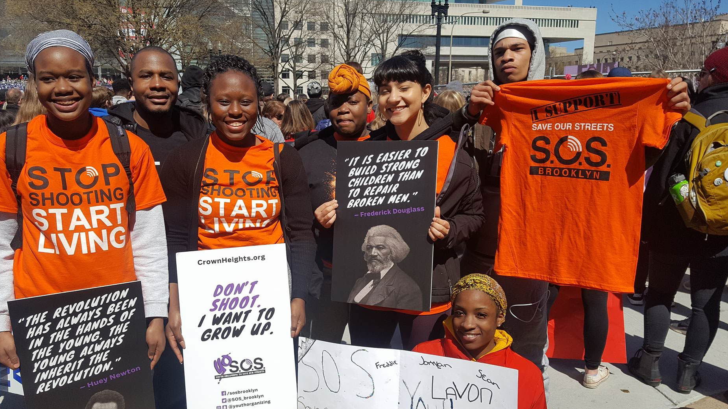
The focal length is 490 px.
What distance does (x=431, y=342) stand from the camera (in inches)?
101

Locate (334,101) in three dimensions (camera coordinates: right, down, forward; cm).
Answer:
(-18, -64, 306)

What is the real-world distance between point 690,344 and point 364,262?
286 centimetres

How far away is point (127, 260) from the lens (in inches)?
90.2

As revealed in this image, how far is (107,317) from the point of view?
7.03ft

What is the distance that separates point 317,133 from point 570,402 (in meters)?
2.74

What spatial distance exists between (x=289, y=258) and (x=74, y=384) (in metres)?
1.11

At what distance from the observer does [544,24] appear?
75.2m

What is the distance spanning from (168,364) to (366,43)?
1212 inches

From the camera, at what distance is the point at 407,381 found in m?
2.33

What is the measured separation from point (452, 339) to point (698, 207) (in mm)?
1975

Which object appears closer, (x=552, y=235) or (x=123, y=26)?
(x=552, y=235)

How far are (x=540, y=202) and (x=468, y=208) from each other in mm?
434

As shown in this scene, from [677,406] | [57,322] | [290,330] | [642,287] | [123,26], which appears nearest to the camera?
[57,322]

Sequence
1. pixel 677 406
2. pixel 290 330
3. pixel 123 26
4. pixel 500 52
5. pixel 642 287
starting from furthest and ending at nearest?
pixel 123 26, pixel 642 287, pixel 677 406, pixel 500 52, pixel 290 330

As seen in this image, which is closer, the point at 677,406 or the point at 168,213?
the point at 168,213

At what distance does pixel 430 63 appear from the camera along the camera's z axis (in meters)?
51.4

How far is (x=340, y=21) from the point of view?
31.8m

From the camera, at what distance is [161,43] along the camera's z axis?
1899 cm

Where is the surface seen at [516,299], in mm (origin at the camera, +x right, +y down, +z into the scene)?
(898, 560, 2923)

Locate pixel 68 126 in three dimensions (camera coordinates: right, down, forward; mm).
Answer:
(-1305, -343, 2162)

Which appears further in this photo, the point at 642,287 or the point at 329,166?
the point at 642,287

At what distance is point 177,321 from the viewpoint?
233cm
